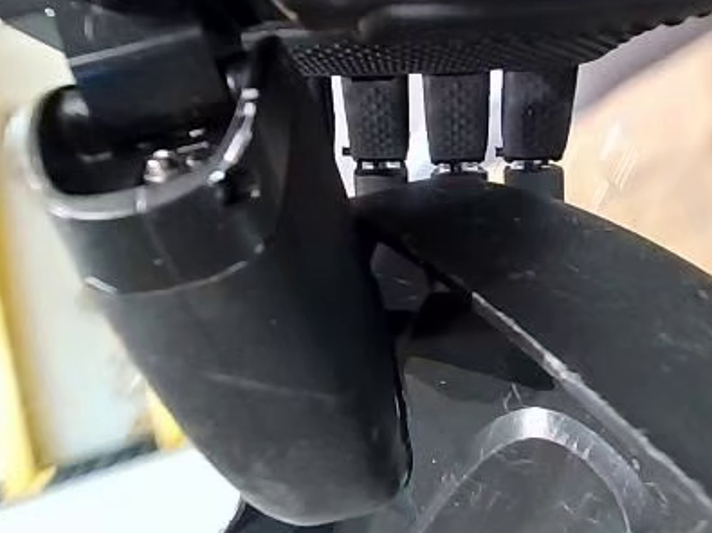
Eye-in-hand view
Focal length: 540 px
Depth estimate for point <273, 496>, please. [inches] 3.4 in
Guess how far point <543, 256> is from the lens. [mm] 80 mm
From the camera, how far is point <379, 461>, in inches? 3.4 in
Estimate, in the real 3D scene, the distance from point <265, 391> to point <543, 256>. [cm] 4.4 cm
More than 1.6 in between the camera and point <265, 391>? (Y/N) Y
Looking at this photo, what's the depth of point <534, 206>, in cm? 8.6 cm
